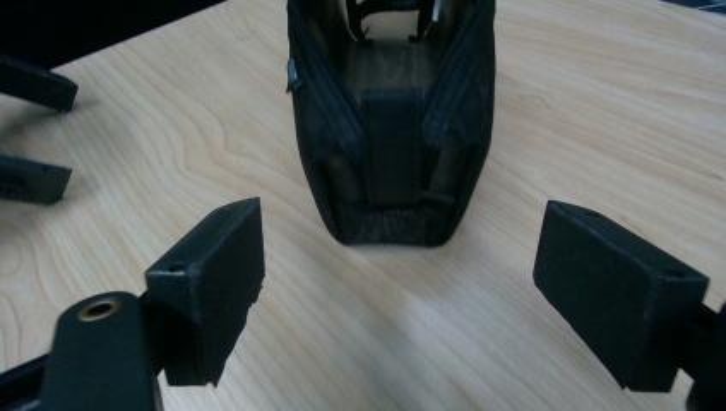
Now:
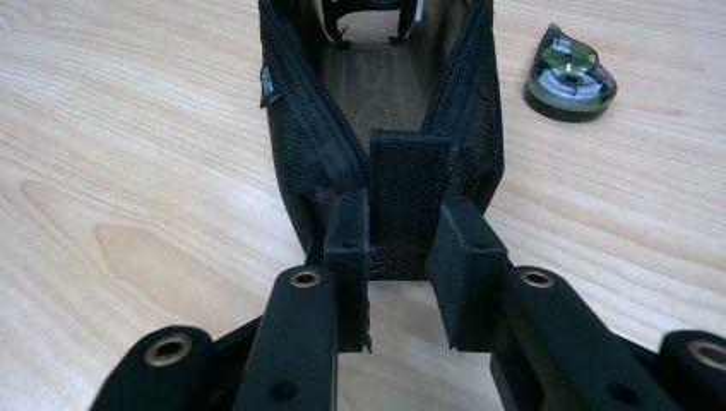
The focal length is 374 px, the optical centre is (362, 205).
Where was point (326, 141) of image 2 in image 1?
moved
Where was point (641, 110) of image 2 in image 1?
out of view
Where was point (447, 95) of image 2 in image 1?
moved
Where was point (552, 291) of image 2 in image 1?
on the gripper
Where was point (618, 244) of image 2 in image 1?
out of view
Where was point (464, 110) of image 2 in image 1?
moved
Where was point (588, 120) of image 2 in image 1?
out of view
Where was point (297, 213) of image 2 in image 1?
on the gripper
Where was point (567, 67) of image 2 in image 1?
out of view
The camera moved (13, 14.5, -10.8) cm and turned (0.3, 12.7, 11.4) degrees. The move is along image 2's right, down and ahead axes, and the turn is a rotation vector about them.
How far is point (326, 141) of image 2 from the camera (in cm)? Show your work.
Match in image 1: it moved, so can't triangulate
Depth by eye: about 9.6 cm
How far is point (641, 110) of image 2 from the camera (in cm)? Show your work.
Match in image 1: out of view, so can't triangulate
Depth by eye: about 22.1 cm
